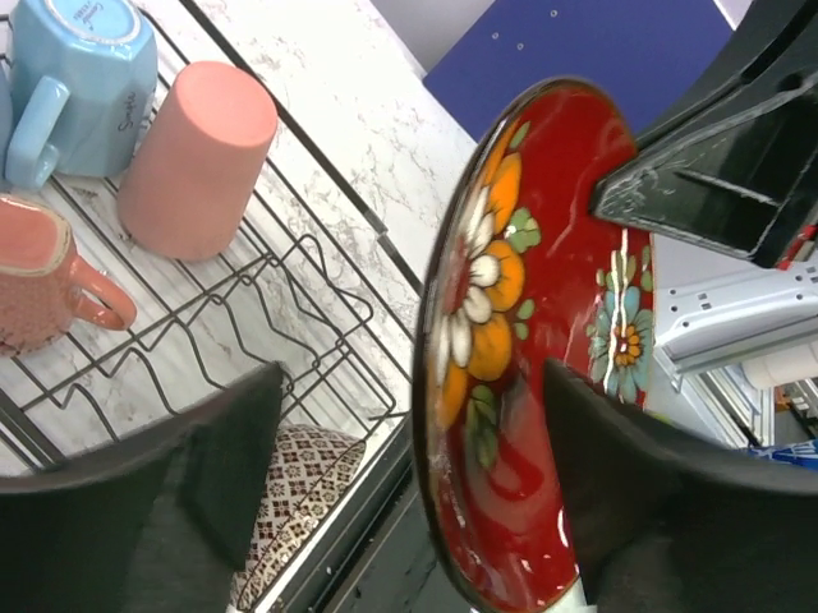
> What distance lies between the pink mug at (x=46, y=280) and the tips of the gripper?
207 millimeters.
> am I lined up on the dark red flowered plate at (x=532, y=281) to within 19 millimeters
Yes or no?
No.
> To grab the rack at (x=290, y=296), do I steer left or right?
Left.
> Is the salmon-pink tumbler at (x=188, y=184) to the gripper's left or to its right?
Left.
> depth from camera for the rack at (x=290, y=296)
447 millimeters.
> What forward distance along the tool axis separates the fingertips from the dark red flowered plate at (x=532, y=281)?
23 millimeters.
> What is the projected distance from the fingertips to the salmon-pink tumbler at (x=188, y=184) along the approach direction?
177 millimeters.
